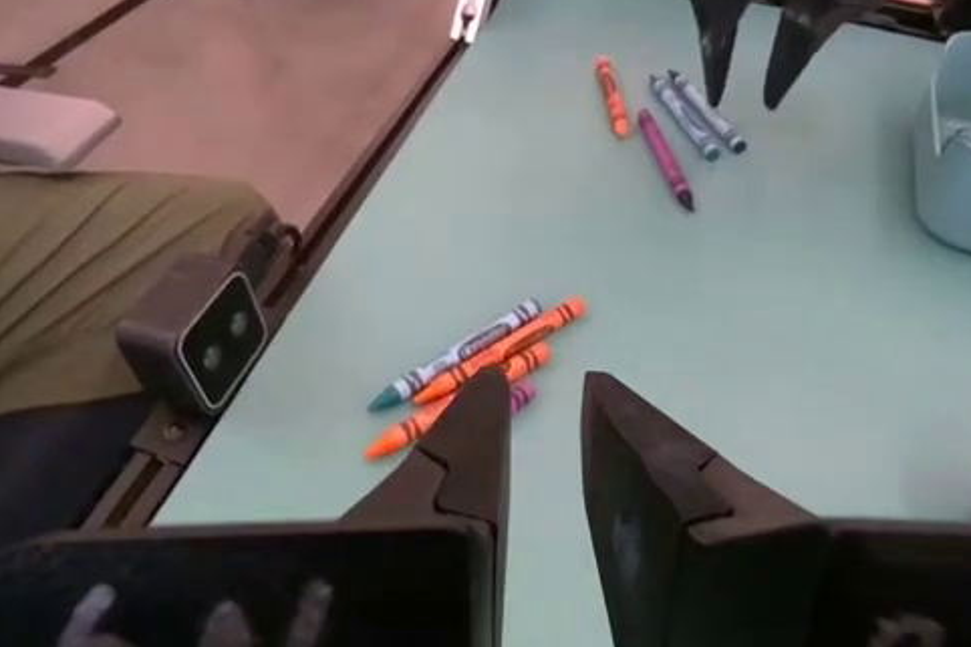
lateral and vertical fingertip move to the orange crayon at pixel x=615, y=105: 0.070 meters right / 0.019 meters up.
the purple crayon at pixel x=655, y=142 ahead of fingertips along the approach axis: 0.304 meters.
planar gripper move to the purple crayon at pixel x=655, y=142: 0.090 meters right / 0.000 meters up.
tool tip to the blue crayon at pixel x=516, y=317: 0.188 meters.
